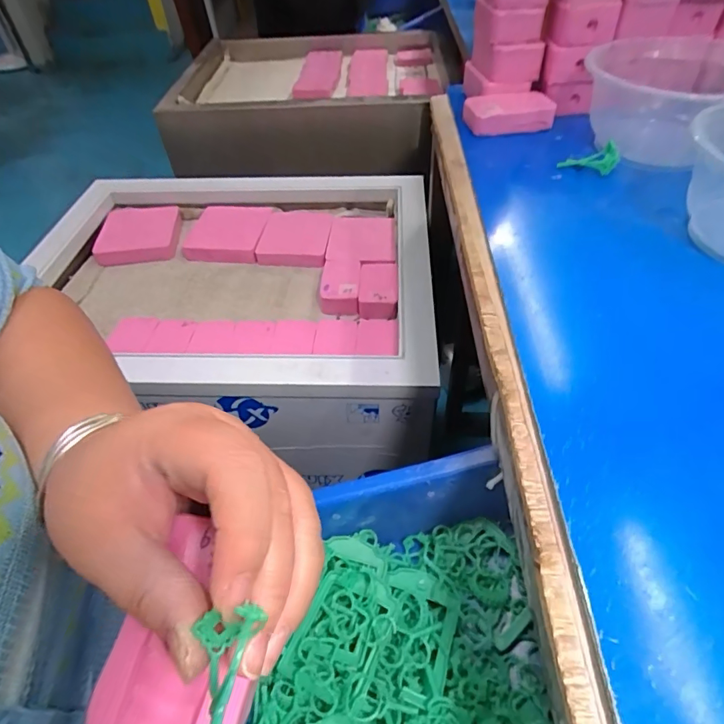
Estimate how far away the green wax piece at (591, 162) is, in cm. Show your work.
Endpoints: (558, 168), (614, 145)
Real span ≈ 4.7 cm
Span in pixels = √((614 − 558)² + (168 − 145)²) = 61 px
Focal length ≈ 470 px
Depth = focal length × real span / span in pixels = 470 × 4.7 / 61 = 36.2 cm
